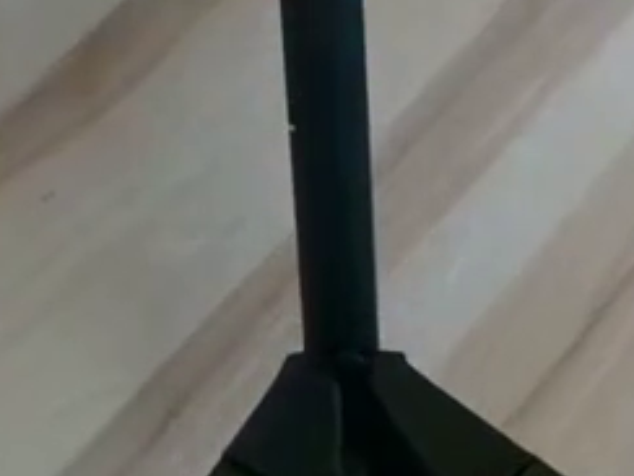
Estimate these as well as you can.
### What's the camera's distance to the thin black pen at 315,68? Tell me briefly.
Around 3.8 inches.

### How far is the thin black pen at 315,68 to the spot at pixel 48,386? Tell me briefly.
Around 2.6 inches.

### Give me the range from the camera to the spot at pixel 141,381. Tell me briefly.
Maybe 5.4 inches.

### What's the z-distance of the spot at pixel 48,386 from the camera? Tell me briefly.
5.0 inches, roughly.

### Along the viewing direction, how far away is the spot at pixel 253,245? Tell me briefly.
About 5.6 inches from the camera.

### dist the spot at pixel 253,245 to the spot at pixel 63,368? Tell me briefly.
1.5 inches or so.

